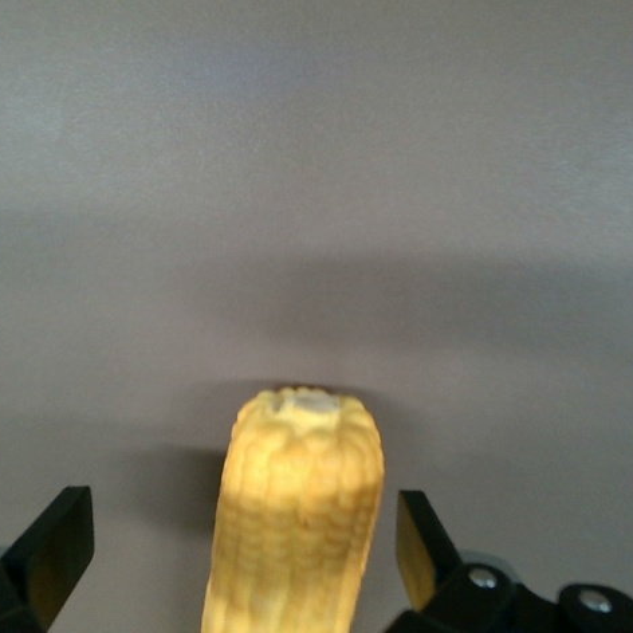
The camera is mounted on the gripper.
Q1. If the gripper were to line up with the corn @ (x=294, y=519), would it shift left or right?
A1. right

